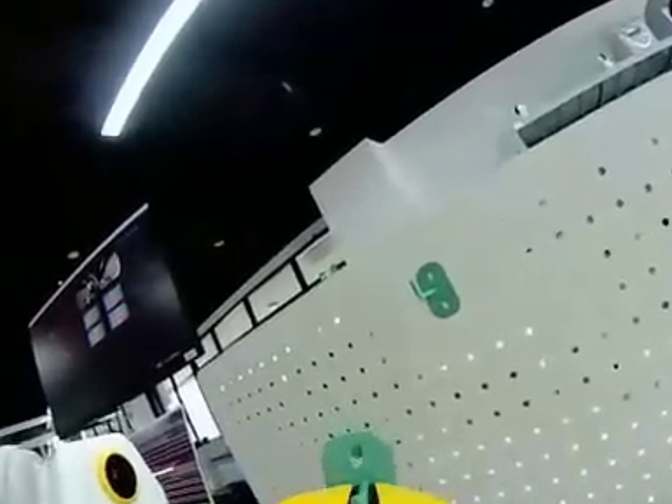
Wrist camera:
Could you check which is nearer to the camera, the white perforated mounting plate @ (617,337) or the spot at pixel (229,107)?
white perforated mounting plate @ (617,337)
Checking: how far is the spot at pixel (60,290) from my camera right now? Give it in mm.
773
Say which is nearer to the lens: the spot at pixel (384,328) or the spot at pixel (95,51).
spot at pixel (384,328)
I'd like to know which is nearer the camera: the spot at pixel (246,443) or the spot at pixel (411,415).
spot at pixel (411,415)
